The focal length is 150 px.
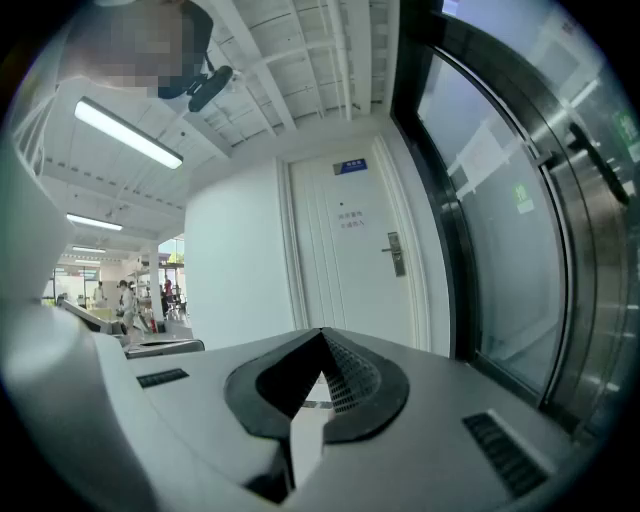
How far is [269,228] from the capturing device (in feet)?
4.147

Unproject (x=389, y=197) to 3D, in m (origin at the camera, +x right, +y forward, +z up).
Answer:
(0.543, 1.101, 0.449)

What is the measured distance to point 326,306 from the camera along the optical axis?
1.130 m

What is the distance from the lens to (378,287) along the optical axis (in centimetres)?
105.8

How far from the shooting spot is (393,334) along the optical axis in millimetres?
989

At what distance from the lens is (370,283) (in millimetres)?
1075

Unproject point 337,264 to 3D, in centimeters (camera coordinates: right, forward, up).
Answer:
(12.6, 114.5, -8.0)

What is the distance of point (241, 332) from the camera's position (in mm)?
1234

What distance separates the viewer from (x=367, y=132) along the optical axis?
1.170 metres

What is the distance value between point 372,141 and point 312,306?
153.7 centimetres

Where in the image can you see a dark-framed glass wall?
(519, 221)

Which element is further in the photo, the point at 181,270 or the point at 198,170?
the point at 181,270

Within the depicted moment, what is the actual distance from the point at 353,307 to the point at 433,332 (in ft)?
2.111

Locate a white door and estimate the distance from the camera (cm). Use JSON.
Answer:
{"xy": [351, 261], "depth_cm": 112.3}

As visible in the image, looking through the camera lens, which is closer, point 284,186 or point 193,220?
point 284,186

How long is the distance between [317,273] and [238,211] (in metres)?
1.001

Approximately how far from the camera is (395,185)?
105.7 centimetres

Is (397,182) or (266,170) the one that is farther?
(266,170)

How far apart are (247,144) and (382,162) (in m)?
1.544
